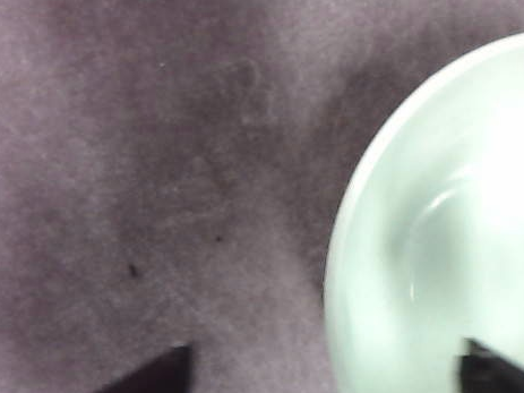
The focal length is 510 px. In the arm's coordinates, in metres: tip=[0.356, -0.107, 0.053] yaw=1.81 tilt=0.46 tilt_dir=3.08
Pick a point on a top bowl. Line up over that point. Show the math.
Top bowl: pixel (508, 218)
Going straight down, the gripper lands at: (327, 357)
Offset right in the image ~ 0.070 m
Offset up in the image ~ 0.043 m
Image right, in the arm's axes = (cos(yaw), sin(yaw)) = (cos(1.81), sin(1.81)) = (-0.237, 0.972)
Image up, in the arm's axes = (-sin(yaw), cos(yaw)) = (-0.972, -0.237)
Move = offset right * image right + offset up * image up = 0.070 * (-0.237, 0.972) + 0.043 * (-0.972, -0.237) = (-0.058, 0.058) m
New position = tip + move = (0.356, -0.107) + (-0.058, 0.058) = (0.298, -0.049) m
Length of the move = sqrt((-0.058)**2 + 0.058**2) = 0.082 m
Lined up to begin with (within 0.02 m)? 0.082 >= 0.02, so no
